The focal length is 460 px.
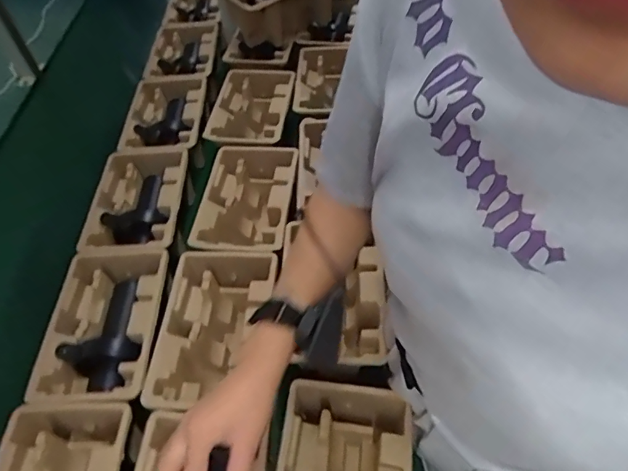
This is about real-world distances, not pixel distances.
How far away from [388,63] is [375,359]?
1.235ft

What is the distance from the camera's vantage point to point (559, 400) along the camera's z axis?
226 millimetres

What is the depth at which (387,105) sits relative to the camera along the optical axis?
11.40 inches

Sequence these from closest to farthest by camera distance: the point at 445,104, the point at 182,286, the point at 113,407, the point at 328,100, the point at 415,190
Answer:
the point at 445,104
the point at 415,190
the point at 113,407
the point at 182,286
the point at 328,100

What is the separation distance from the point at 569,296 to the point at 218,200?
62.9 cm

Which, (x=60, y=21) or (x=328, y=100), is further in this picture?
(x=60, y=21)

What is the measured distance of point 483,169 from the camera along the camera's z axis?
9.18 inches

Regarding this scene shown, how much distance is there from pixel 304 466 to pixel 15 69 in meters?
1.044

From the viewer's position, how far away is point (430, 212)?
0.277 meters

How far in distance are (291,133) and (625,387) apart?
0.712 meters

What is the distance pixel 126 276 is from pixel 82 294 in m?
0.065

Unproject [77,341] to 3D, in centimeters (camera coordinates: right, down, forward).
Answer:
(-31.9, 14.2, 61.8)

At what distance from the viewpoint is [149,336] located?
613 mm

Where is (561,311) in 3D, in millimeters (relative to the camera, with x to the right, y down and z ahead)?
(116, 35, 216)

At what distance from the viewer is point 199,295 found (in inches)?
26.76

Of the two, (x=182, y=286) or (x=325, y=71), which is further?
(x=325, y=71)

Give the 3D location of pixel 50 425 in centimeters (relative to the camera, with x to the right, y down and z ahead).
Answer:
(-31.9, 23.0, 55.5)

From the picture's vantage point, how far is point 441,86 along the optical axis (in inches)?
9.65

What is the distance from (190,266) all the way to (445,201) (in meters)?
0.474

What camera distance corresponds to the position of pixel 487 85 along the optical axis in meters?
0.220

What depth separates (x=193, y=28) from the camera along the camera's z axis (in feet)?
3.546

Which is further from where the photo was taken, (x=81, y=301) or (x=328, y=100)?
(x=328, y=100)

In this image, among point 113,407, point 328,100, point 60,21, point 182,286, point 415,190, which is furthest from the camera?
point 60,21
